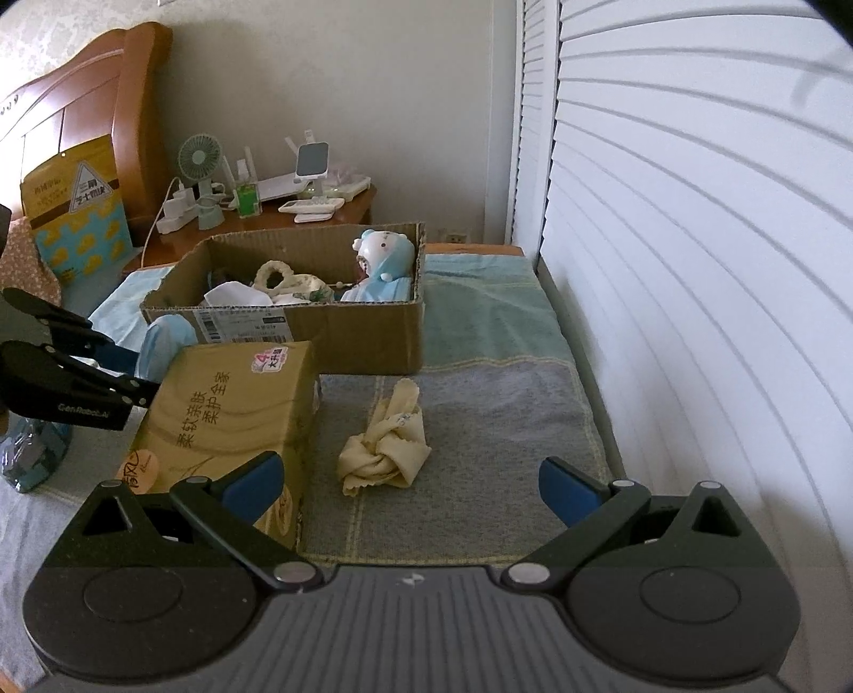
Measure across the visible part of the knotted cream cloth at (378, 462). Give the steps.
Real span ~ 6.4 cm
Opposite edges: (351, 496), (422, 410)
Span in the image = sqrt((422 - 351)**2 + (496 - 410)**2) = 112 px
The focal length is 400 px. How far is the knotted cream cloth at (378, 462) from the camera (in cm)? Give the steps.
Depth = focal length * real span / span in the image = 400 * 6.4 / 112 = 22.9 cm
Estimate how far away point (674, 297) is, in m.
0.18
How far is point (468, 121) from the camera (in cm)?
79.1
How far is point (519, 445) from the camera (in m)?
0.23
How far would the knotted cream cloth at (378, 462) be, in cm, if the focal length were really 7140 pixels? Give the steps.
Depth = focal length * real span / span in the image = 7140 * 6.4 / 112 = 408.0 cm
